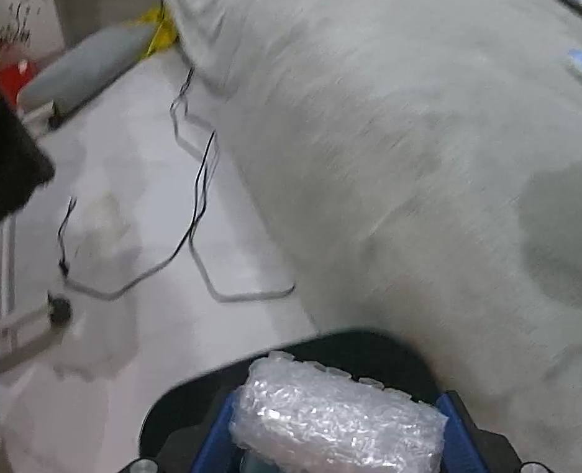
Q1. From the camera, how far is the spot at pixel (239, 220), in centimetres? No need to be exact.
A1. 70

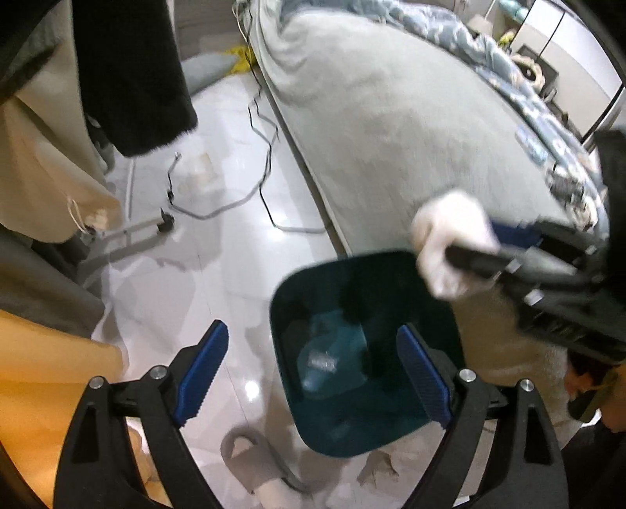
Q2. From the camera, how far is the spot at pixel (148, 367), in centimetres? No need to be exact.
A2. 41

